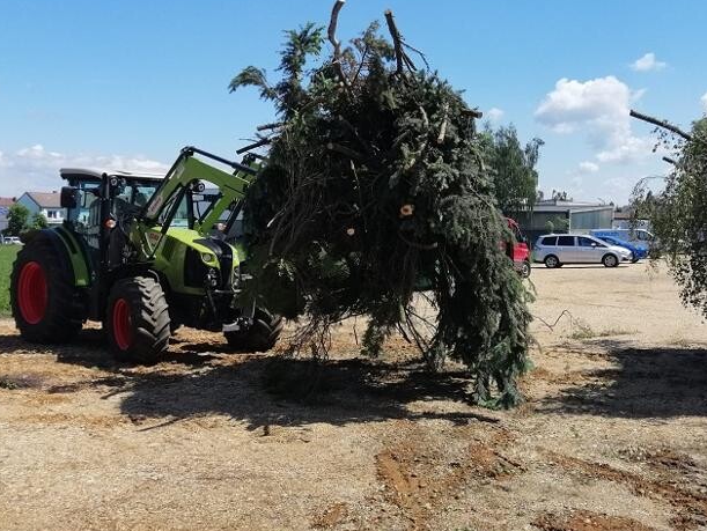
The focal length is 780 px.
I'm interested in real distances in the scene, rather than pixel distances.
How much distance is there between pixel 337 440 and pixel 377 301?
6.89 ft

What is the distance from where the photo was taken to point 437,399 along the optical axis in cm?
820

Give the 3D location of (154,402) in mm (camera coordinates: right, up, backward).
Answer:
(-2060, -1415, -8177)

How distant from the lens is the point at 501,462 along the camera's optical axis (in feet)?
19.7

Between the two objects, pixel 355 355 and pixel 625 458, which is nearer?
pixel 625 458

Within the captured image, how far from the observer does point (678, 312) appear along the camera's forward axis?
16.5 m

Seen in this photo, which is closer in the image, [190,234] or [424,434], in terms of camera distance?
[424,434]

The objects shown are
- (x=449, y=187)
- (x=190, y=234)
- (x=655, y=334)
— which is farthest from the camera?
(x=655, y=334)

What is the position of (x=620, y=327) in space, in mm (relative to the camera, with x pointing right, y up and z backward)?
(4829, -1128, -13951)

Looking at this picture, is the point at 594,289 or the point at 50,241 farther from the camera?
the point at 594,289

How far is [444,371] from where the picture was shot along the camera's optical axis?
946 cm

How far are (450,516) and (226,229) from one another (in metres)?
6.95

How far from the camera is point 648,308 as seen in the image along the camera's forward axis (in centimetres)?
1744

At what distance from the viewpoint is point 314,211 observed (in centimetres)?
793

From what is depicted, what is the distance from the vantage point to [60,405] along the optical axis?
803 centimetres

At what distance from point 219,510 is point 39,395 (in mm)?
4321

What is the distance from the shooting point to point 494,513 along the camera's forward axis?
496 cm

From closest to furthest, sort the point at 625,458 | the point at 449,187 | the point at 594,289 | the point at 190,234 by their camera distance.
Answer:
the point at 625,458 → the point at 449,187 → the point at 190,234 → the point at 594,289

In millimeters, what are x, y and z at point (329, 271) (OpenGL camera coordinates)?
(-256, -61, -8327)

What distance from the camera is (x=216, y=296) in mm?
10178

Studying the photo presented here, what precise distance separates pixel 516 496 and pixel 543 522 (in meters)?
0.47

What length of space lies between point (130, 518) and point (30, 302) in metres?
8.53

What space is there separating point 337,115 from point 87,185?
511 centimetres
